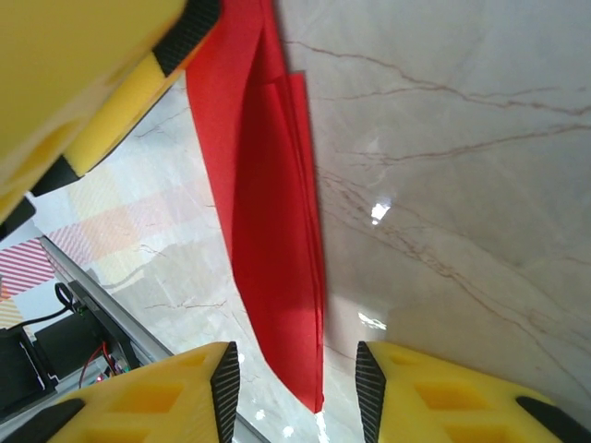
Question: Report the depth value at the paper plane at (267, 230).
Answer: Roughly 0.103 m from the viewpoint.

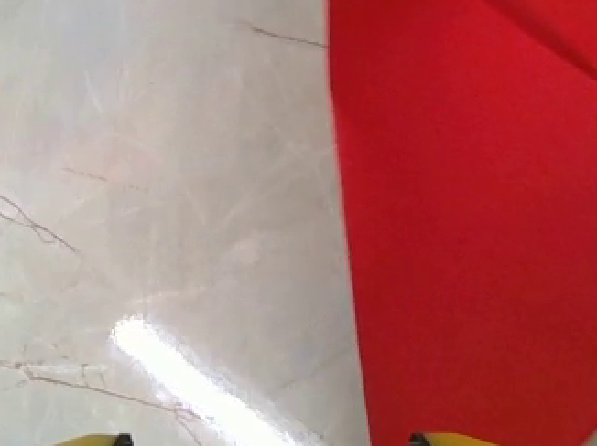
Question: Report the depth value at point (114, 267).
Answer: Roughly 0.158 m from the viewpoint.

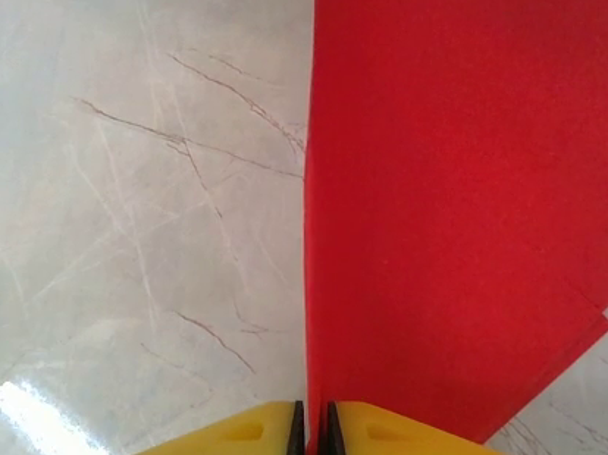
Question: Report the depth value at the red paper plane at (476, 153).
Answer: Roughly 0.107 m from the viewpoint.

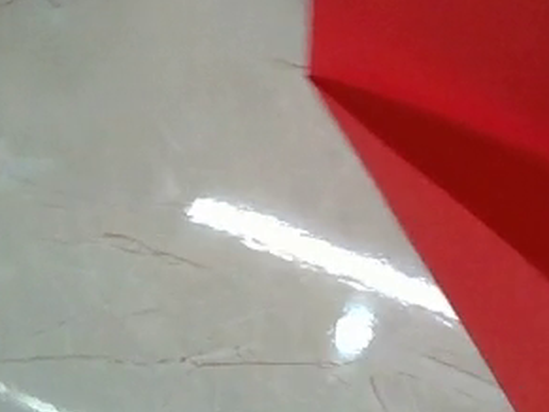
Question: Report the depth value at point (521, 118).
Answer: Roughly 0.164 m from the viewpoint.

